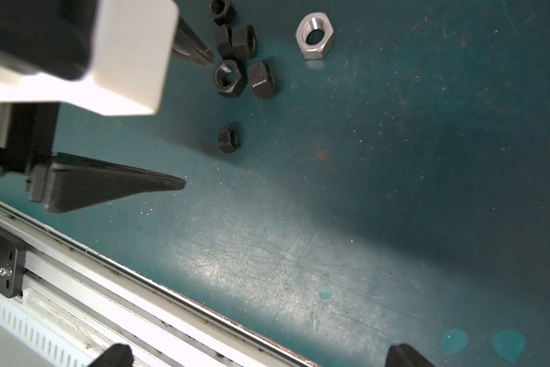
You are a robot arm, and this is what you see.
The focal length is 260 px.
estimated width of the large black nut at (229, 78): 0.9 inches.
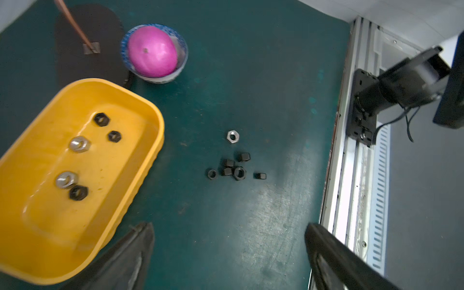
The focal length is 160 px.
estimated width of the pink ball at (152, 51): 3.0 inches.
